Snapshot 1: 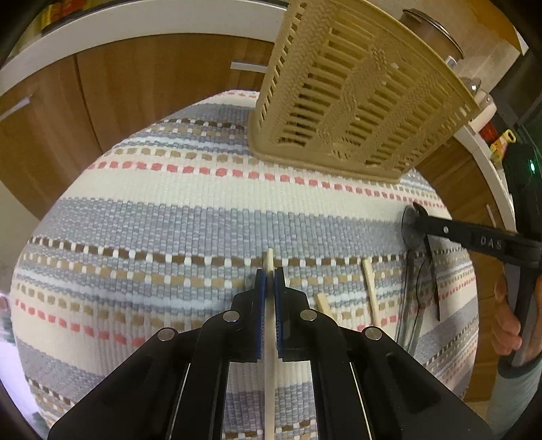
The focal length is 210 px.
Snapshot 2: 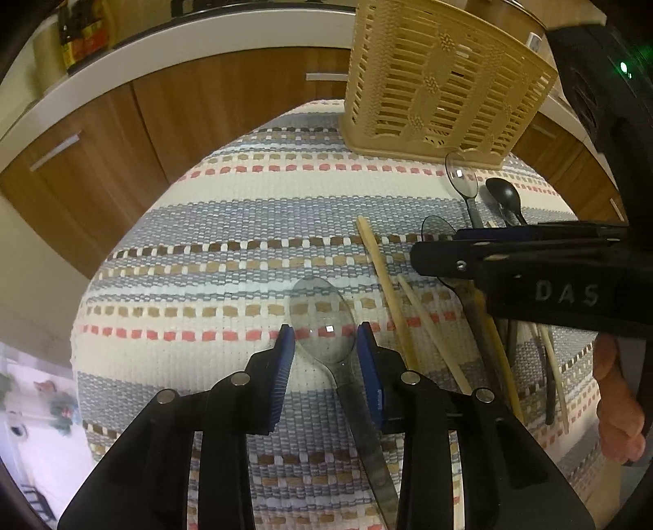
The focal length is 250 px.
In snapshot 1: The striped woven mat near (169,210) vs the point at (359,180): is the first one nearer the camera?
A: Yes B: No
A
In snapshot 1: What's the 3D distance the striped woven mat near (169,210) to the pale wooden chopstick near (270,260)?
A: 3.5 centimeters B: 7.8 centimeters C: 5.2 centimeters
B
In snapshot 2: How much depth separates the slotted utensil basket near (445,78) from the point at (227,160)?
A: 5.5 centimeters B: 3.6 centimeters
A
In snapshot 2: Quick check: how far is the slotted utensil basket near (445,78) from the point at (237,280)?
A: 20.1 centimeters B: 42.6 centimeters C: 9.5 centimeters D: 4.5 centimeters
A
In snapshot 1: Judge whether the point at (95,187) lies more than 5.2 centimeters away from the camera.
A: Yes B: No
A
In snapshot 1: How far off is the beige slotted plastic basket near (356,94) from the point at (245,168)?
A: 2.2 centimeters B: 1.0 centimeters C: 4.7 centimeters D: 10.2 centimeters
D
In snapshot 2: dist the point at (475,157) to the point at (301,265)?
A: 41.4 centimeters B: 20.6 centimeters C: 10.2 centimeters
B
